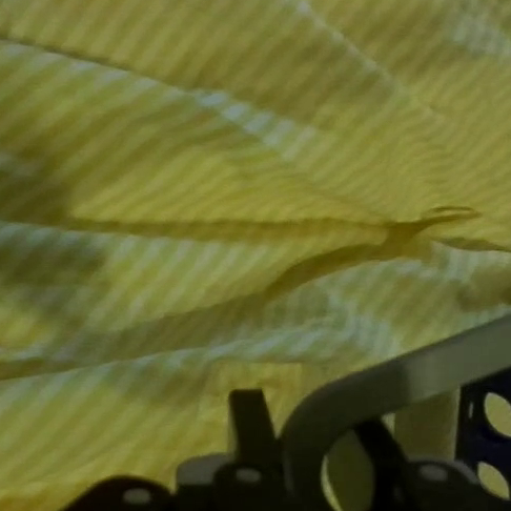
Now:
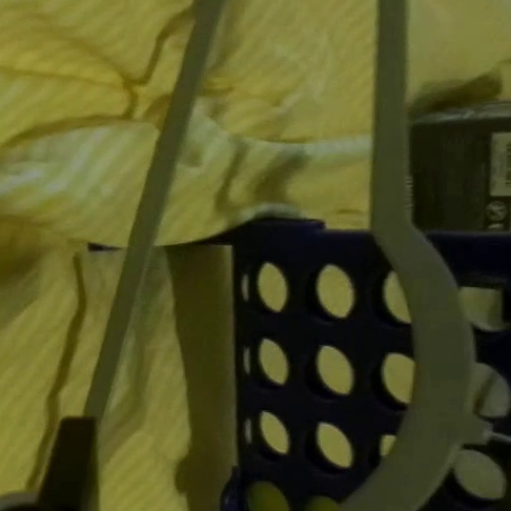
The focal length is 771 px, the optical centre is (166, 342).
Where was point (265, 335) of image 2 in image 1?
[485, 460]
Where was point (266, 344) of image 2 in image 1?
[486, 467]
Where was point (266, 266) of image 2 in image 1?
[493, 397]
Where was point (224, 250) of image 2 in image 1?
hidden
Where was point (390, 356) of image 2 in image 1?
out of view
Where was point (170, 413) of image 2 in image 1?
hidden
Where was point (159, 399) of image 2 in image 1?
hidden
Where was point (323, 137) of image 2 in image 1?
out of view
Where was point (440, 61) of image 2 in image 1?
out of view
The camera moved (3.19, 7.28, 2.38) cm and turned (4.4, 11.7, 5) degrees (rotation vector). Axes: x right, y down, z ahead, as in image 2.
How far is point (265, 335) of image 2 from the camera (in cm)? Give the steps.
Match in image 1: (485, 460)
Lens distortion: small
With the camera's turn undone = (485, 460) rotated by (-4.4, -11.7, -5) degrees = (327, 492)
Parallax in y = 492 − 335 = 157 px
Pixels from centre = 492 − 342 = 150 px
Depth = (focal length × move down − pixels from centre × move ahead) / parallax = (771 × 7.28 − 150 × 2.38) / 157 = (5612.88 − 357) / 157 = 5255.88 / 157 = 33.5 cm
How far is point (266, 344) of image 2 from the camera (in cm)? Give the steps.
Match in image 1: (486, 467)
Lens distortion: small
With the camera's turn undone = (486, 467) rotated by (-4.4, -11.7, -5) degrees = (328, 499)
Parallax in y = 499 − 344 = 155 px
Pixels from centre = 499 − 342 = 157 px
Depth = (focal length × move down − pixels from centre × move ahead) / parallax = (771 × 7.28 − 157 × 2.38) / 155 = (5612.88 − 373.66) / 155 = 5239.22 / 155 = 33.8 cm
